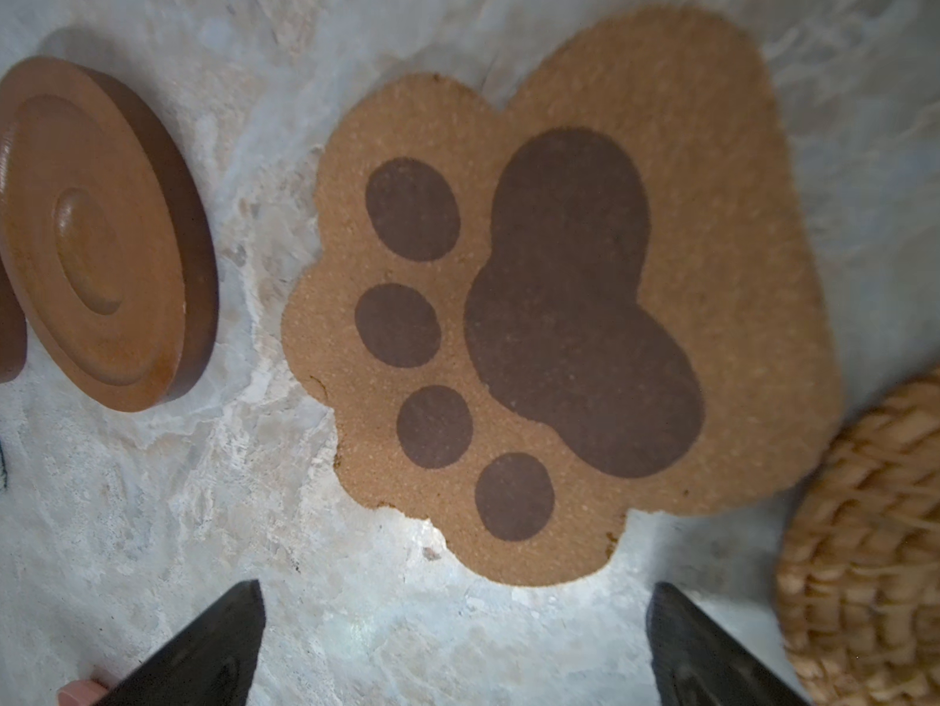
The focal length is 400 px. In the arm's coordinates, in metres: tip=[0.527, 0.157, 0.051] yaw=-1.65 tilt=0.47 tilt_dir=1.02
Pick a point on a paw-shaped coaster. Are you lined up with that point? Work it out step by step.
Paw-shaped coaster: pixel (557, 336)
Going straight down, the gripper lands at: (470, 551)
Gap right in the picture ≈ 0.020 m
Gap up in the picture ≈ 0.059 m
Picture right, in the arm's axes = (cos(yaw), sin(yaw)) = (cos(-1.65), sin(-1.65)) = (-0.079, -0.997)
Picture up, in the arm's axes = (-sin(yaw), cos(yaw)) = (0.997, -0.079)
Move = gap right × picture right + gap up × picture up = 0.020 × (-0.079, -0.997) + 0.059 × (0.997, -0.079) = (0.057, -0.025) m
Goal = tip + move = (0.527, 0.157) + (0.057, -0.025) = (0.584, 0.132) m
Distance to move = √(0.057² + (-0.025)²) = 0.062 m
Lined up (within 0.02 m)? 0.062 ≥ 0.02, so no
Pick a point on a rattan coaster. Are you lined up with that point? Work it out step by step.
Rattan coaster: pixel (906, 545)
Going straight down, the gripper lands at: (470, 551)
Gap right in the picture ≈ 0.085 m
Gap up in the picture ≈ 0.027 m
Picture right, in the arm's axes = (cos(yaw), sin(yaw)) = (cos(-1.65), sin(-1.65)) = (-0.079, -0.997)
Picture up, in the arm's axes = (-sin(yaw), cos(yaw)) = (0.997, -0.079)
Move = gap right × picture right + gap up × picture up = 0.085 × (-0.079, -0.997) + 0.027 × (0.997, -0.079) = (0.020, -0.087) m
Goal = tip + move = (0.527, 0.157) + (0.020, -0.087) = (0.547, 0.070) m
Distance to move = √(0.020² + (-0.087)²) = 0.089 m
Lined up (within 0.02 m)? 0.089 ≥ 0.02, so no
